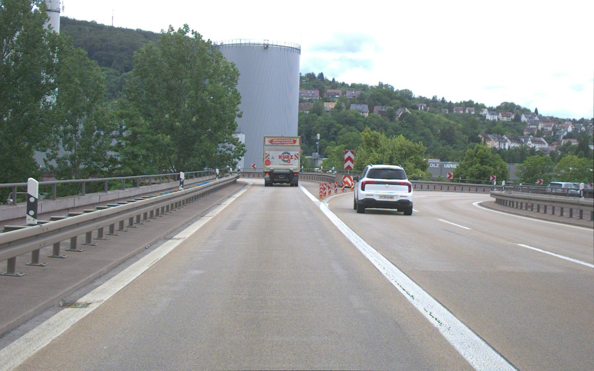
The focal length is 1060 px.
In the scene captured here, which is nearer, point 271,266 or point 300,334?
point 300,334

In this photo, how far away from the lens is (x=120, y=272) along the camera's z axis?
15.2 meters

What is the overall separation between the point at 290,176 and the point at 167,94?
41.0ft

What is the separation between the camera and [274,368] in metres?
8.07

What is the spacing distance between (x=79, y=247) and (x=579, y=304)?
8.85 meters

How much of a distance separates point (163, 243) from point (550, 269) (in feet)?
25.1

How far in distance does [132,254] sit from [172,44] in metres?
63.9

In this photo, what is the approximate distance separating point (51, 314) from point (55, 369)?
2.91 metres

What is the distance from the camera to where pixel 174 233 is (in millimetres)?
23102

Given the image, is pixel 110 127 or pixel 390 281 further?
pixel 110 127

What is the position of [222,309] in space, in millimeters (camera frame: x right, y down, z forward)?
(-784, 1372, 11489)

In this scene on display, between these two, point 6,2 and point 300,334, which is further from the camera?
point 6,2

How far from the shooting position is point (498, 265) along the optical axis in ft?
57.1

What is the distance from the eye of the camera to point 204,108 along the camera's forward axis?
7758 centimetres

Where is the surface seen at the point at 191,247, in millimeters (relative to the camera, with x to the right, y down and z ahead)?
(-1962, 1239, 20183)

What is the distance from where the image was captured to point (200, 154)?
260 feet

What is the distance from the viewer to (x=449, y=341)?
942 centimetres

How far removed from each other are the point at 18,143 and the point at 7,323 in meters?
68.9

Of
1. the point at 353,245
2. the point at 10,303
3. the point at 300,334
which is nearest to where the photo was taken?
the point at 300,334

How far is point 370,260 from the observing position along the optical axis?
1794 cm

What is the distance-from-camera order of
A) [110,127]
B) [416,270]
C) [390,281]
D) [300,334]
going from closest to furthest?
1. [300,334]
2. [390,281]
3. [416,270]
4. [110,127]

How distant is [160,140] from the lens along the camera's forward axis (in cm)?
7736

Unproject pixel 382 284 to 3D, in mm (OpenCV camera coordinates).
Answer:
(1165, 1369, 14138)
